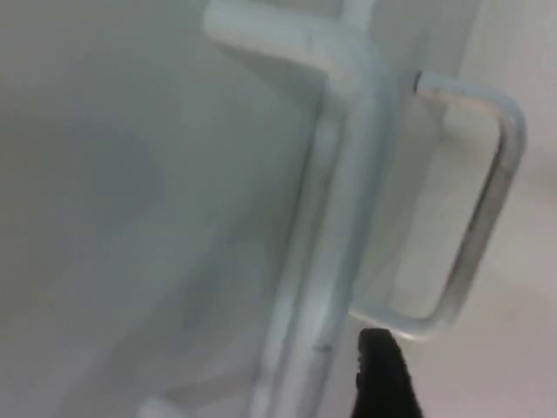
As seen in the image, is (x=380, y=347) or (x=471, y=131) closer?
(x=380, y=347)

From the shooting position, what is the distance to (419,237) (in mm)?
203

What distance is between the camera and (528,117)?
0.586 feet

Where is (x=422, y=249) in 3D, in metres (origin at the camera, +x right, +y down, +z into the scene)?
(0.053, 0.012, 0.203)

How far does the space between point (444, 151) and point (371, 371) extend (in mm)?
119

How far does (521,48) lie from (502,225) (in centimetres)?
5.9

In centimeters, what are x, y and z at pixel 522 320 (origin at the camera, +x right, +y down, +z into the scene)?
(8.3, 3.5, 18.7)

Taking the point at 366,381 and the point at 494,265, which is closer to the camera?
the point at 366,381

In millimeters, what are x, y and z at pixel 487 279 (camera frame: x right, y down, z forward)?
(73, 22, 191)

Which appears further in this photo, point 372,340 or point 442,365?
point 442,365

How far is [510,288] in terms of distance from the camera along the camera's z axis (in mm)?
188

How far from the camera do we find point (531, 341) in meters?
0.186

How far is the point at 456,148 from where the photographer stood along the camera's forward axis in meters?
0.192

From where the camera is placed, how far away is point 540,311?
0.601 feet

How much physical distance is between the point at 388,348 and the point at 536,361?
0.352ft

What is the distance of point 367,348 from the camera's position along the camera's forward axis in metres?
0.106

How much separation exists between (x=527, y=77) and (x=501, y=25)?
2.0cm

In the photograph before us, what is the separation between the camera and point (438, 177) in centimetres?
19.6

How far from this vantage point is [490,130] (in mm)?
186

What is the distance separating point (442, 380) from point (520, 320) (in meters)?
0.038

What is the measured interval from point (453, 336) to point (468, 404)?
0.026m
